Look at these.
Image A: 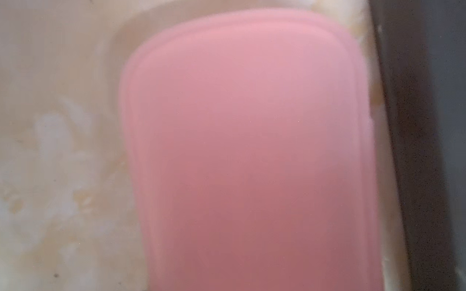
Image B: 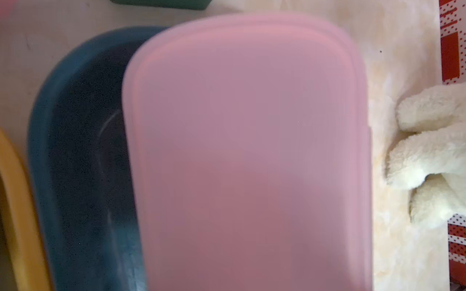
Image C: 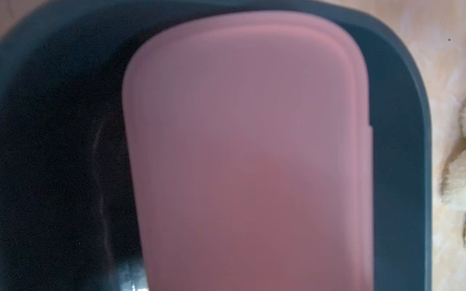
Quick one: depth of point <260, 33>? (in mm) 72
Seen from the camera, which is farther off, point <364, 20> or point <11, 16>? point <11, 16>
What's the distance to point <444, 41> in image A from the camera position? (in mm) 58
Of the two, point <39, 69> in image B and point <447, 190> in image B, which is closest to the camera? point <39, 69> in image B
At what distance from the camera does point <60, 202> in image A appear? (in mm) 102
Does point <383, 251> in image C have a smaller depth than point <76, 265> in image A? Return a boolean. False
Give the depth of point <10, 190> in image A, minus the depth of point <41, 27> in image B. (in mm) -49
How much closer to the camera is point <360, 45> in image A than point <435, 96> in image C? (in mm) 126
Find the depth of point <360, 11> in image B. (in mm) 262
